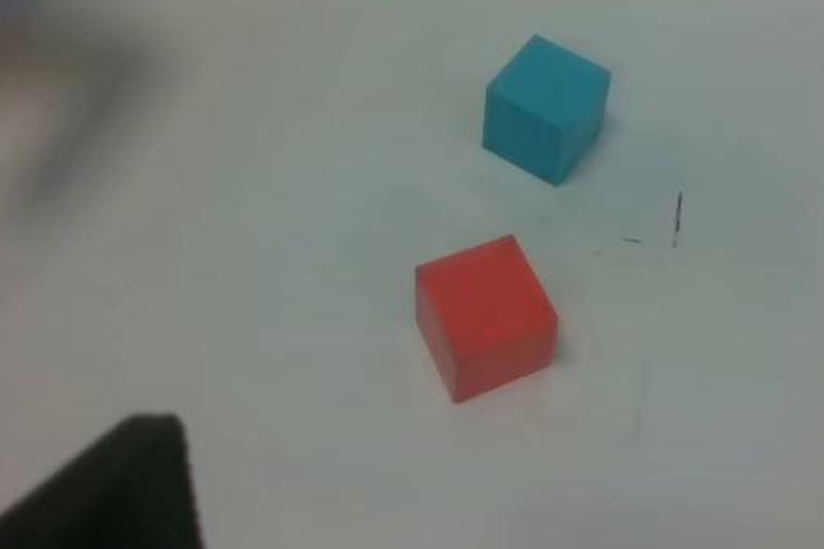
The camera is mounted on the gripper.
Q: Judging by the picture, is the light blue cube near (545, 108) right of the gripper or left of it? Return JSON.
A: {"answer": "right"}
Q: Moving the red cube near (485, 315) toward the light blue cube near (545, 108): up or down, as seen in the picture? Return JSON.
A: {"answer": "up"}
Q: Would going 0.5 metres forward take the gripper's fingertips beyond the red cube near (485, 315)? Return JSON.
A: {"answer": true}
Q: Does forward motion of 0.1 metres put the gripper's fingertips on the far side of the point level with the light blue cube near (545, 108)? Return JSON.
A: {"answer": false}
